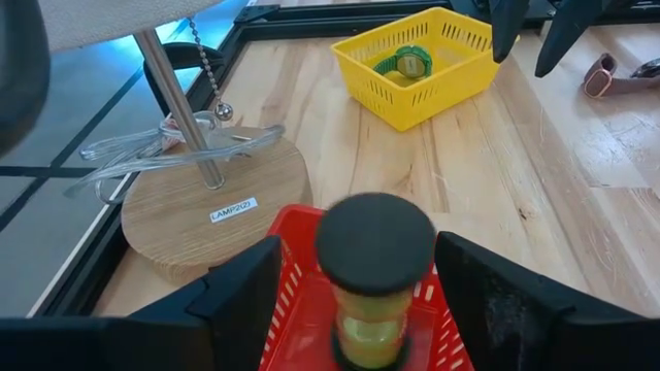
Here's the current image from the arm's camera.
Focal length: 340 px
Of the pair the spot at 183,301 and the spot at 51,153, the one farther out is the spot at 51,153.
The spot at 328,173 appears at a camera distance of 29.5 centimeters.
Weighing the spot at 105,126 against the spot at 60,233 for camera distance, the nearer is the spot at 60,233.
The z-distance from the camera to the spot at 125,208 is 24.2 centimeters.
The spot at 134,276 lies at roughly 23.8 centimeters from the camera.
